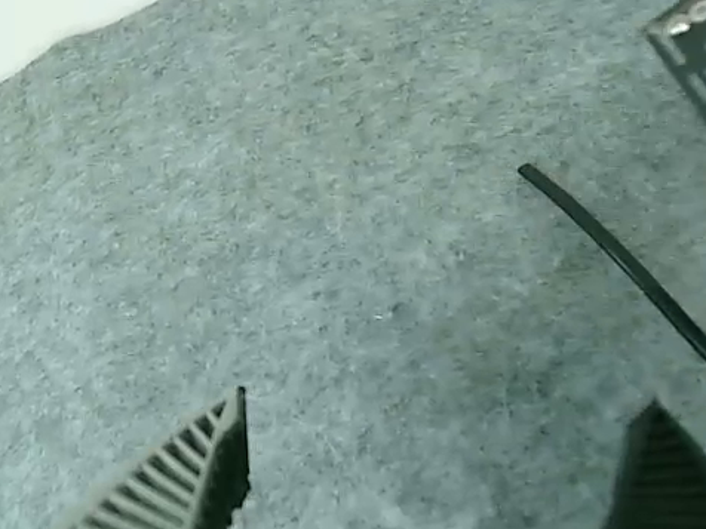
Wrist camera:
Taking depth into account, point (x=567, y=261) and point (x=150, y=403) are 13.4 centimetres apart.
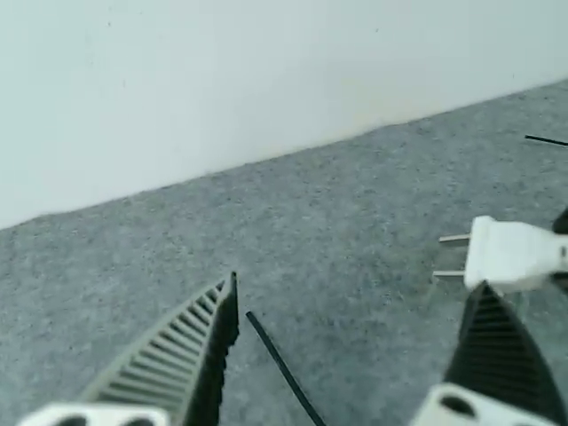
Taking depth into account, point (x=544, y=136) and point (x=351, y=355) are 29.3 centimetres apart.
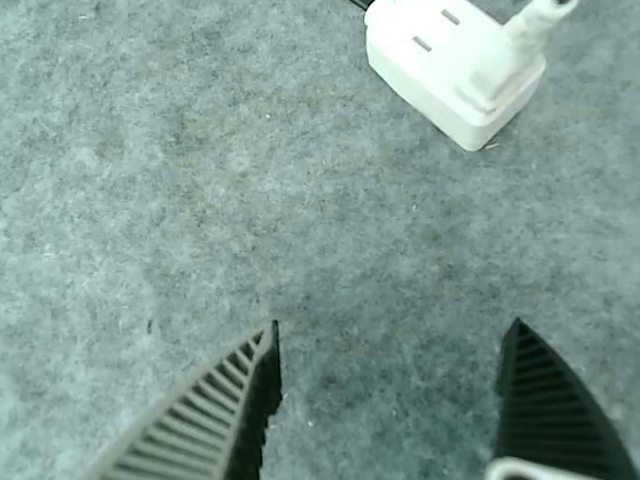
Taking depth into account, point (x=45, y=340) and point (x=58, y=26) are 9.4 centimetres apart.
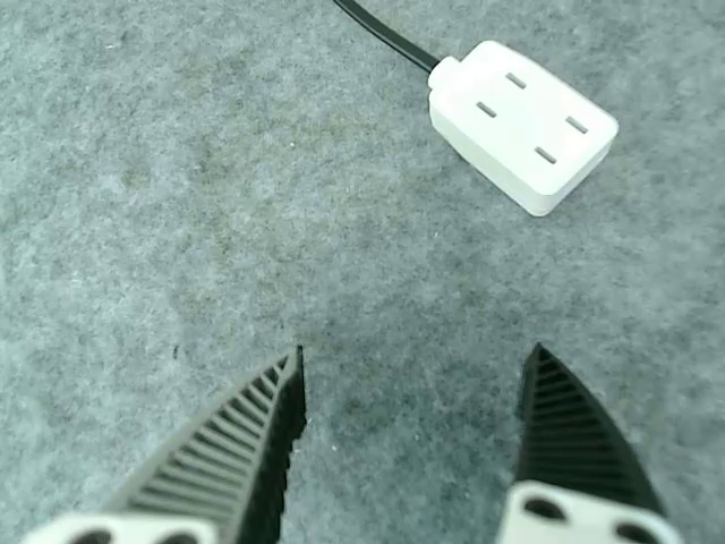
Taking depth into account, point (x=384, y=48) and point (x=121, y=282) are 9.8 centimetres apart.
